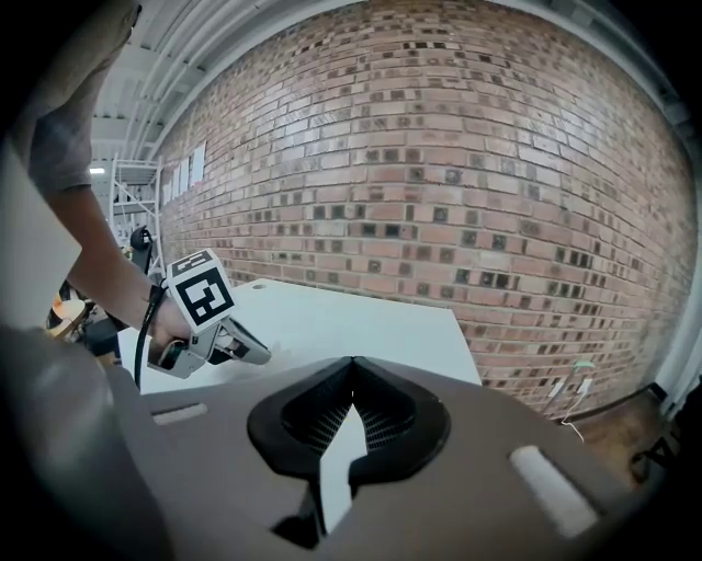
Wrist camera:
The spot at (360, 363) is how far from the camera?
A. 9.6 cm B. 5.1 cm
A

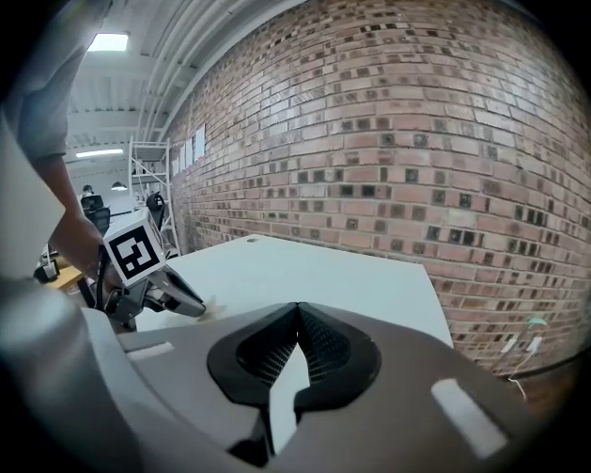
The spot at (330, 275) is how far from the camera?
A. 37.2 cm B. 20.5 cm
A

